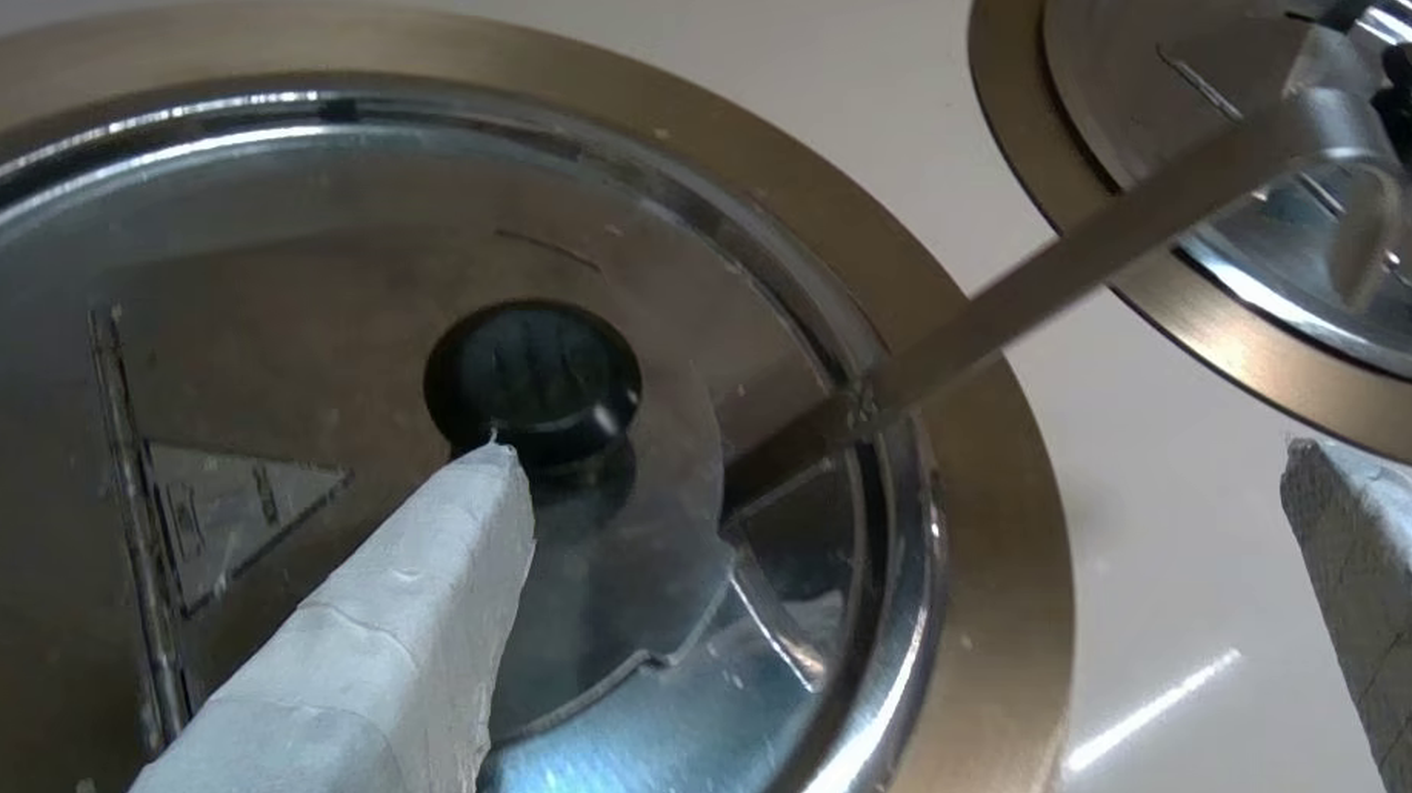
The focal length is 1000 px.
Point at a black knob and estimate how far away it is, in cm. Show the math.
Pixel: (532, 368)
Opposite edges: (429, 354), (632, 415)
Apparent size = √((632 − 429)² + (415 − 354)²) = 212 px
Physical size ≈ 4.4 cm
Distance from the camera = focal length × physical size ÷ apparent size = 1000 × 4.4 ÷ 212 = 20.8 cm
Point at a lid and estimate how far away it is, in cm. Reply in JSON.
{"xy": [169, 291], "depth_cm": 22.5}
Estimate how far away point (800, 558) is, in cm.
22.8
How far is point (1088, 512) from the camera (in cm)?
26.6
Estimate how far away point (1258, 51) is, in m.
0.397
